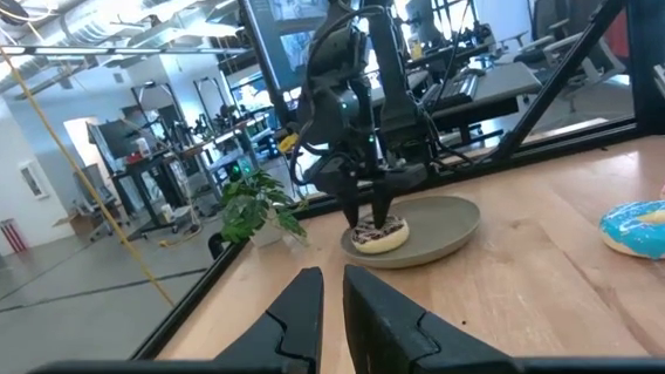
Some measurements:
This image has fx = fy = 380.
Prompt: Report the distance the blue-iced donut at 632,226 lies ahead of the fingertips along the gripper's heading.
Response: 0.236 m along the approach axis.

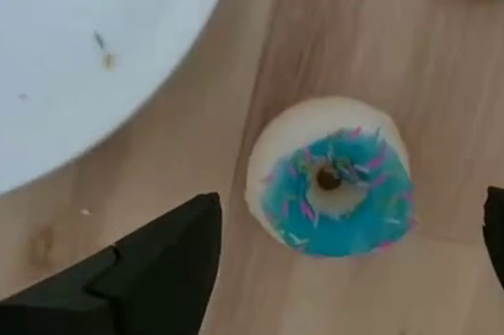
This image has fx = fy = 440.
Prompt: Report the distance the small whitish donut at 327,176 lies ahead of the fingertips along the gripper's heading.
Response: 0.017 m along the approach axis.

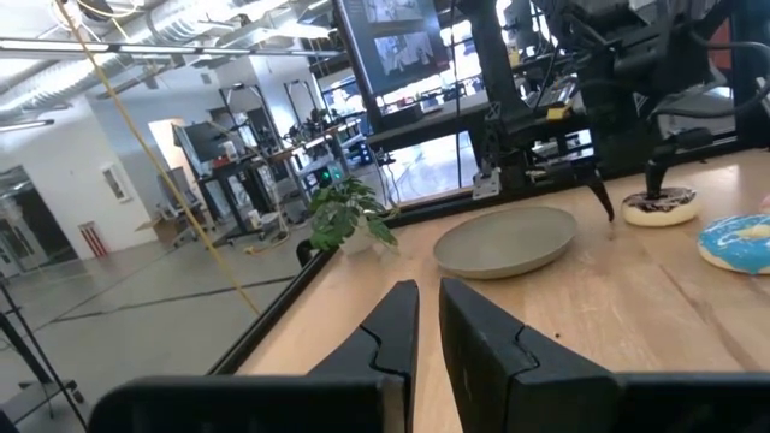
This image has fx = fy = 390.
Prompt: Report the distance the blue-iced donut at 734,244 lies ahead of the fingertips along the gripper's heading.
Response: 0.234 m along the approach axis.

